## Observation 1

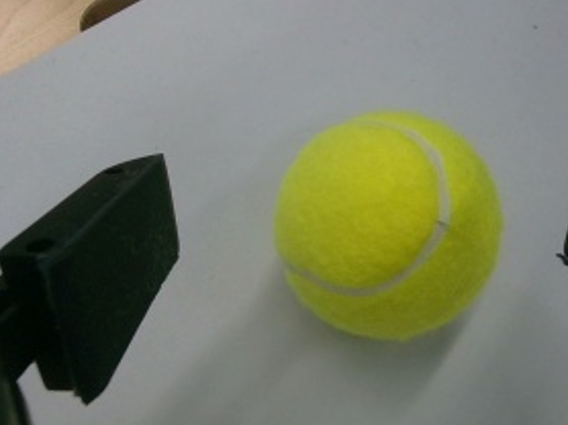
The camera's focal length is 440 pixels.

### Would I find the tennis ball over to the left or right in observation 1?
right

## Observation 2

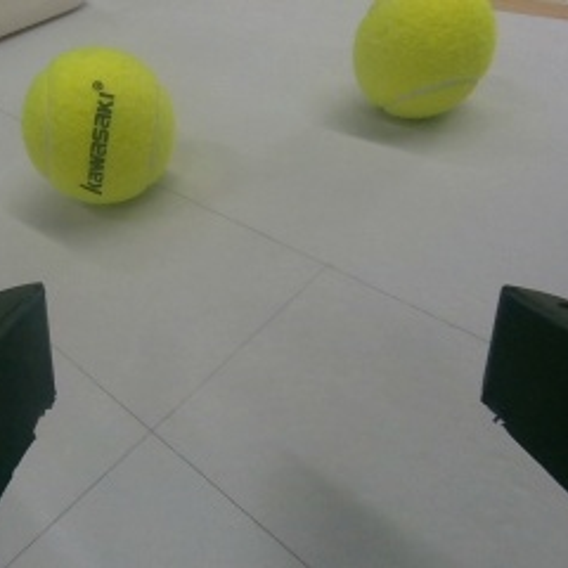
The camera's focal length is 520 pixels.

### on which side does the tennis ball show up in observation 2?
left

